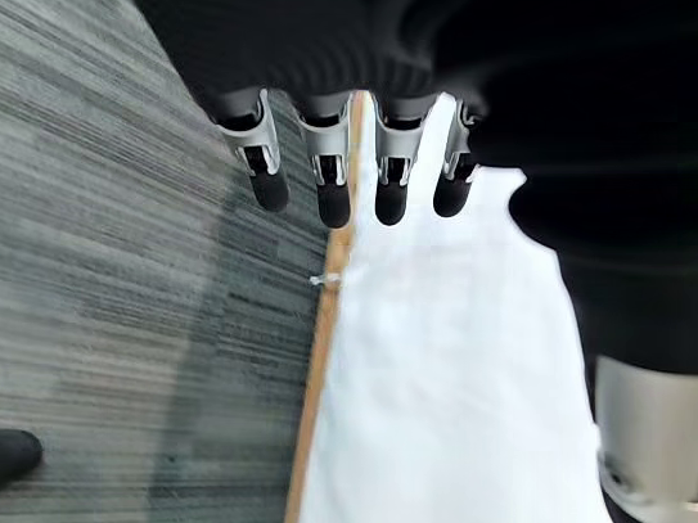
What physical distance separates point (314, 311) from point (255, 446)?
0.299m

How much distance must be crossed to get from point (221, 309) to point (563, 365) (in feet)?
1.972

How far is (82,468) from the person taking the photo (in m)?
0.589

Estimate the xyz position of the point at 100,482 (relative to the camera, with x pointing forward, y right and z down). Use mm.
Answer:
(602, -378, 338)

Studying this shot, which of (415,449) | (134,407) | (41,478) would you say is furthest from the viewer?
(134,407)

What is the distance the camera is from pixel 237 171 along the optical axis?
813 mm

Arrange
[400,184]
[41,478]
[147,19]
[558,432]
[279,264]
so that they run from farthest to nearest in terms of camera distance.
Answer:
[279,264] > [41,478] > [558,432] > [400,184] > [147,19]

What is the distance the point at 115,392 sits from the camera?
24.82 inches

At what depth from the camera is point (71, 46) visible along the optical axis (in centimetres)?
67.3

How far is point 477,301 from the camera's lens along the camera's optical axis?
1.305 feet

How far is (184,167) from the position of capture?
2.468 feet

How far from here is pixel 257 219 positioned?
821mm

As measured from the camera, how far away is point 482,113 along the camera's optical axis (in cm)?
6.2

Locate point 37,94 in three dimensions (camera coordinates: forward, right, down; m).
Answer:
(0.630, -0.464, -0.248)

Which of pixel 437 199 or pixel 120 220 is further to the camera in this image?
pixel 120 220

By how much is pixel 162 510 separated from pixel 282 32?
80.2 cm

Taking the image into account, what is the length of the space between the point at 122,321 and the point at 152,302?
53 mm

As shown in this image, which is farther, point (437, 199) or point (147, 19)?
point (437, 199)

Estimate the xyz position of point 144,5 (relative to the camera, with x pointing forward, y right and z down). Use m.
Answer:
(0.063, -0.030, -0.038)

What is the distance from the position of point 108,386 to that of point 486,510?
1.899 ft

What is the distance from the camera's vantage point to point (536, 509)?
0.941 feet

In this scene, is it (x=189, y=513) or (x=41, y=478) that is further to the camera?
(x=189, y=513)

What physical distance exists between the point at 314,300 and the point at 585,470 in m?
0.663
